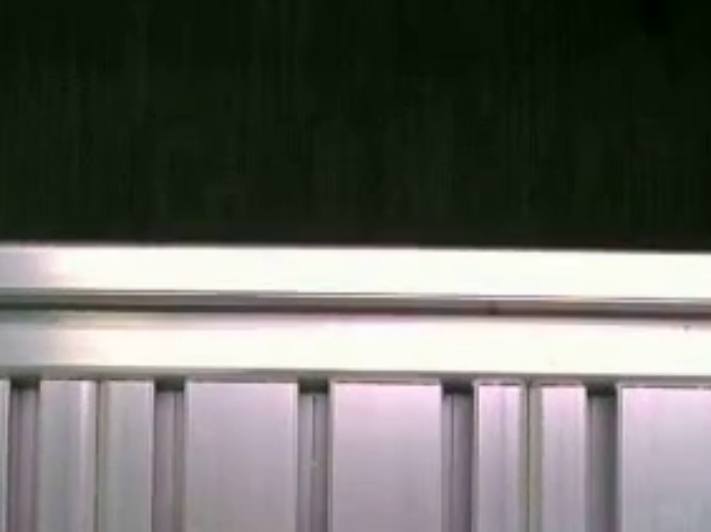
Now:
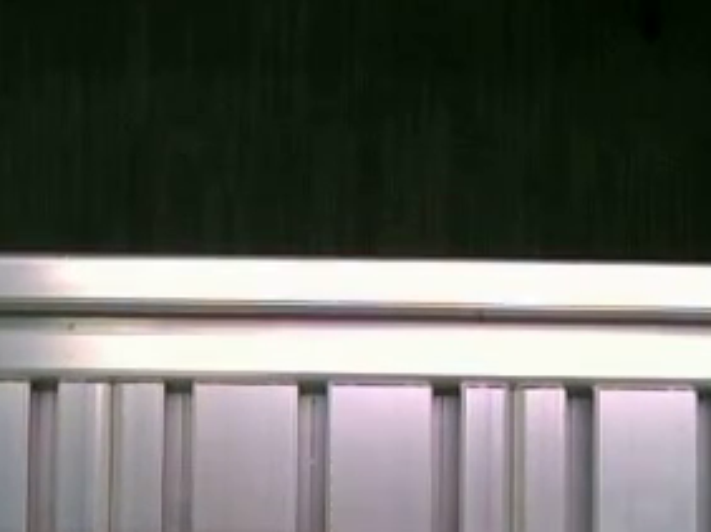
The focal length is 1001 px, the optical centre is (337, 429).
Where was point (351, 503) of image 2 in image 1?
[355, 509]
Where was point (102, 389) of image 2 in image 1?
[87, 387]
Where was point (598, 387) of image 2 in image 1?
[621, 384]
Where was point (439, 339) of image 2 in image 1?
[450, 333]
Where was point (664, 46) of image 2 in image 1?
[671, 43]
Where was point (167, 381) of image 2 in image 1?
[157, 379]
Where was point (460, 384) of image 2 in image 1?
[472, 381]
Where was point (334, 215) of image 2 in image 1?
[335, 214]
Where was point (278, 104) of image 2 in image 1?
[279, 102]
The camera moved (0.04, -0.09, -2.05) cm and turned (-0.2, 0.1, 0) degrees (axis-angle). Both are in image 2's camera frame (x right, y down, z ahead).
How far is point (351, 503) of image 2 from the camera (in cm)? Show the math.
In image 1: (355, 509)
Lens distortion: small
With the camera's turn undone = (355, 509) rotated by (0.2, -0.1, 0) degrees = (353, 505)
Parallax in x = 353 - 351 = 2 px, too small to triangulate
Depth by eye ≈ 29.3 cm
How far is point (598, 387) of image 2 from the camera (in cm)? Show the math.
In image 1: (621, 384)
Lens distortion: small
With the camera's turn undone = (621, 384) rotated by (0.2, -0.1, 0) degrees = (619, 381)
Parallax in x = 619 - 598 = 21 px
Pixels from centre = 619 - 337 = 282 px
Depth = (focal length × move right - pixels from centre × move ahead) / parallax = (1001 × 0.04 - 282 × (-2.05)) / 21 = (40.04 - (-578.1)) / 21 = 618.14 / 21 = 29.4 cm
